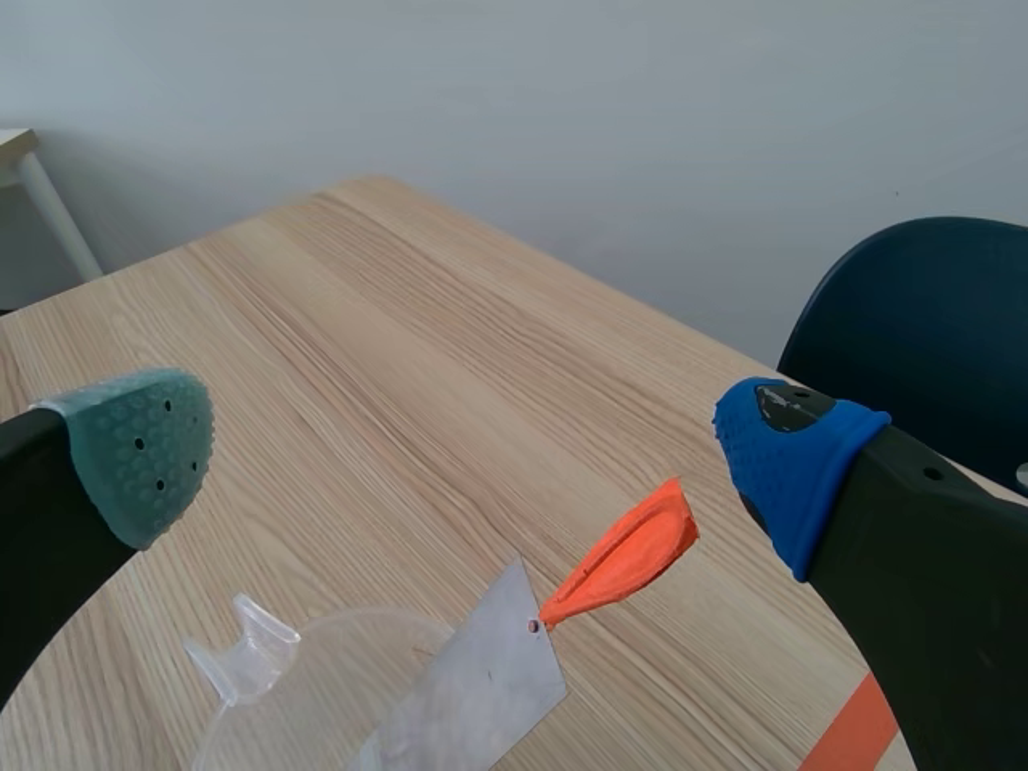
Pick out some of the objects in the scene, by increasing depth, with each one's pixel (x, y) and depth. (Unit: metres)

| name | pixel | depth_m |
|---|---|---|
| orange-handled metal scraper | [500, 675] | 0.184 |
| clear plastic container | [310, 697] | 0.231 |
| orange tape strip | [866, 726] | 0.265 |
| dark blue chair | [924, 323] | 0.423 |
| white table | [18, 146] | 0.694 |

